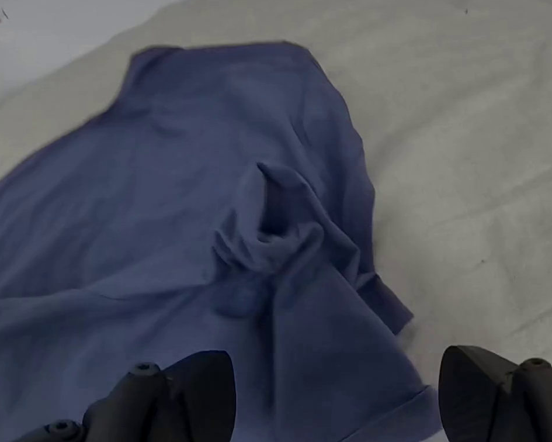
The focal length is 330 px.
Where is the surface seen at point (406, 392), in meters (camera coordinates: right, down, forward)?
(0.059, 0.084, 0.138)

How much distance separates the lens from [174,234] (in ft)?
0.815

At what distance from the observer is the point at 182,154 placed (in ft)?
0.977

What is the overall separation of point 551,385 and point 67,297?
294 mm

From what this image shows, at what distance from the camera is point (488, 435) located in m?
0.071

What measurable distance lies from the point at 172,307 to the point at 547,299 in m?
0.223

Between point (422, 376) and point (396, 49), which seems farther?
point (396, 49)

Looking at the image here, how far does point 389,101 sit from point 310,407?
218 mm

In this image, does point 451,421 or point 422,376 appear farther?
point 422,376

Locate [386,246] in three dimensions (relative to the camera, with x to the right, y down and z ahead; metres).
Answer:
(0.060, 0.014, 0.174)

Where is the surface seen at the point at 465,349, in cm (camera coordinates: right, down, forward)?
(6.6, 4.8, 10.0)

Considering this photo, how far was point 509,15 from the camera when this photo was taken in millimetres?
270

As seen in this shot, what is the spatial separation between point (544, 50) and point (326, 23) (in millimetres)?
250

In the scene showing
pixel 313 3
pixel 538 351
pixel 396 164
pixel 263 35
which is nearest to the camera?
pixel 538 351

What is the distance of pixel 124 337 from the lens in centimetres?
21.6

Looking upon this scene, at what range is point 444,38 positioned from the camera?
27.0cm

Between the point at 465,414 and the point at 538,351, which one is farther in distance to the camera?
the point at 538,351

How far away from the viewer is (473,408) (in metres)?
0.083

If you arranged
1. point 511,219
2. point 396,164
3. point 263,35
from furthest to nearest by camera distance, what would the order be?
point 263,35 → point 396,164 → point 511,219

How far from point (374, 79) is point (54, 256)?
1.121 feet

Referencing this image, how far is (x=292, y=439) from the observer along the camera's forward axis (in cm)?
13.8

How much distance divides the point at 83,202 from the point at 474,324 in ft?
1.120

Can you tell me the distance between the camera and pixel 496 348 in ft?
0.414
